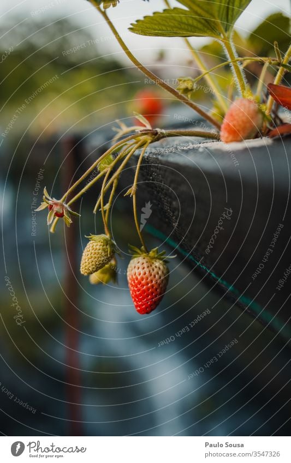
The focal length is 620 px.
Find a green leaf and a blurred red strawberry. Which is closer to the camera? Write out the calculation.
Green leaf: pixel (176, 24), depth ~ 37.8 cm
Blurred red strawberry: pixel (148, 106), depth ~ 68.8 cm
Compare the depths: 37.8 < 68.8
Closer: green leaf
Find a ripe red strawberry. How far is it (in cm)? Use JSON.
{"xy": [147, 279], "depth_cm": 39.6}
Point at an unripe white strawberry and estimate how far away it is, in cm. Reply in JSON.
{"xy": [241, 121], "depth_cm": 36.1}
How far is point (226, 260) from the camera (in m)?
0.346
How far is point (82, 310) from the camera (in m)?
0.786
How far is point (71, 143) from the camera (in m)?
0.675
